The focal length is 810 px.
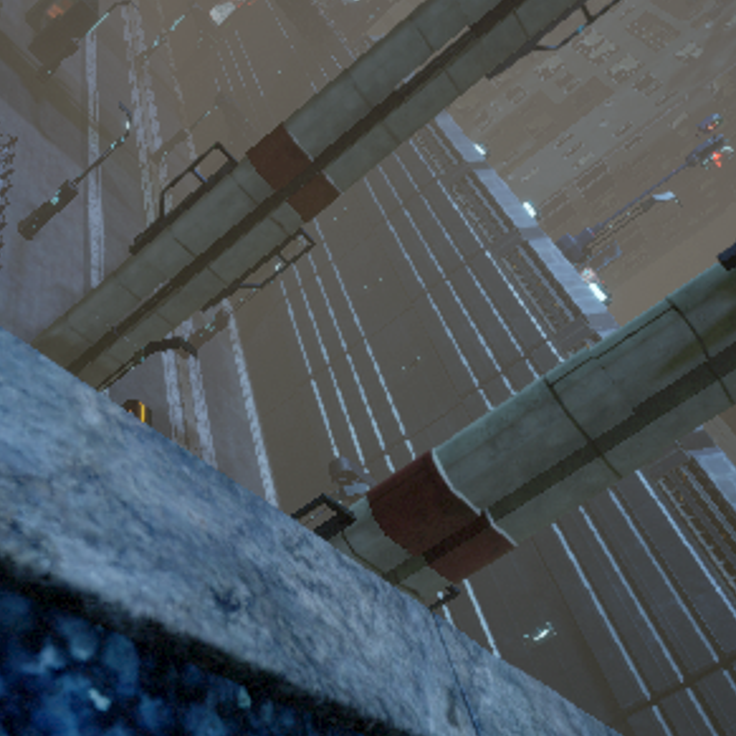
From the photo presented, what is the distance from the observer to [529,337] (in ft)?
93.2

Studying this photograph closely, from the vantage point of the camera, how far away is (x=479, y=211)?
113 feet

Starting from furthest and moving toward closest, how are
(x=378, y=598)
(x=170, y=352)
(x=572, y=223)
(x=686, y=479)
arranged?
(x=572, y=223) > (x=170, y=352) > (x=686, y=479) > (x=378, y=598)

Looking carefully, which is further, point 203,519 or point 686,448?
point 686,448

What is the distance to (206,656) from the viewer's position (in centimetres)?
77

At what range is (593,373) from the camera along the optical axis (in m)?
10.2

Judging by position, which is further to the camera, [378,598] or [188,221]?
[188,221]

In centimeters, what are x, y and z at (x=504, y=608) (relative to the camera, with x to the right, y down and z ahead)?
(396, 707, 2347)

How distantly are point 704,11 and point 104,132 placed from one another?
4127cm

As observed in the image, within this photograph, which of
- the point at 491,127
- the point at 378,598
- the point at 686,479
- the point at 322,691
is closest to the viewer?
the point at 322,691

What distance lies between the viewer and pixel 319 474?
31006 mm

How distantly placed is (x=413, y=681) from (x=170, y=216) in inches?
753

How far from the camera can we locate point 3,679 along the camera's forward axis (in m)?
0.60

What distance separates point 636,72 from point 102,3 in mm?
37368

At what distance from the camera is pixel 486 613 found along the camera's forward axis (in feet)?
78.6

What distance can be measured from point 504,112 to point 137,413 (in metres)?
51.7

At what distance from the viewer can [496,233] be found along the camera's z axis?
33.0 m

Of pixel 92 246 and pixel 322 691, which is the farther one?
pixel 92 246

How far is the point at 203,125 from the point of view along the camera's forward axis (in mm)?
56683

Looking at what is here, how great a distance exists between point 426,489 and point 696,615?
510 inches

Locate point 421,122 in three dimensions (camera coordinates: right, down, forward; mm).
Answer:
(1194, -5622, 19106)

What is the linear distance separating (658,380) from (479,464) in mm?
2476

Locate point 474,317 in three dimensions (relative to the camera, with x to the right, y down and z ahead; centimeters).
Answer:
(393, -182, 3061)
